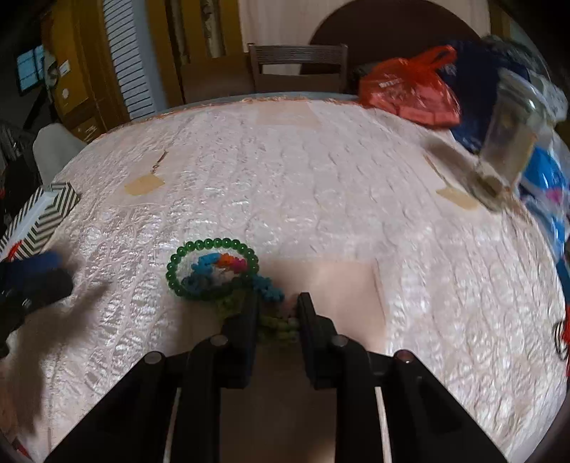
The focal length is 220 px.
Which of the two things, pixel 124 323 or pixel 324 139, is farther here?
pixel 324 139

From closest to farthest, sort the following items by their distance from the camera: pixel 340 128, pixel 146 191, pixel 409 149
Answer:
pixel 146 191
pixel 409 149
pixel 340 128

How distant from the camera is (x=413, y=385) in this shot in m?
0.049

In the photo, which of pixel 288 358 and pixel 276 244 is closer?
pixel 288 358

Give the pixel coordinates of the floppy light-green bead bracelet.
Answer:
(276, 326)

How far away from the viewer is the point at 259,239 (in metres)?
0.162

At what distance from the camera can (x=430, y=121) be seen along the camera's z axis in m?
0.295

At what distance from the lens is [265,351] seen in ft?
0.362

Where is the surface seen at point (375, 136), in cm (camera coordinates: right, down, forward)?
(14.9, -16.0, 27.1)

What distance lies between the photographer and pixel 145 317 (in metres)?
0.126

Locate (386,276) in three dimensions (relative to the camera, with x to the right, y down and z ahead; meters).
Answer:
(0.075, 0.022, 0.133)

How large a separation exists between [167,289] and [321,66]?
96.6 centimetres

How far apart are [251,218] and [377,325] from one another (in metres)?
0.123

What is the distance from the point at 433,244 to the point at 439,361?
0.314 feet

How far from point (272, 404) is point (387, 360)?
0.211 ft

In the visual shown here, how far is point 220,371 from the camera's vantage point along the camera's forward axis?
0.066 meters

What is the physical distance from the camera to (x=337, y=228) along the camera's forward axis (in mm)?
164

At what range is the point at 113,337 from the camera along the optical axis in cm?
11.4
